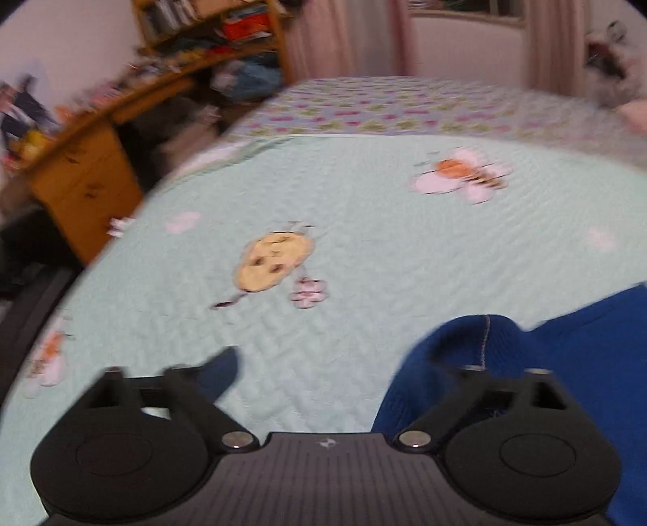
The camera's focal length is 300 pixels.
[INFO] farther from camera (the pale green quilt located at (364, 242) vs the wooden desk located at (81, 182)): the wooden desk
[INFO] point (400, 169) vs point (168, 291) nearer: point (168, 291)
[INFO] nearest pick (point (580, 304), point (278, 113)): point (580, 304)
[INFO] farthest of point (504, 215) and point (183, 395): point (504, 215)
[INFO] point (433, 257) camera range: 28.7 cm
[INFO] point (504, 215) / the wooden desk located at (81, 182) distance: 119.4 cm
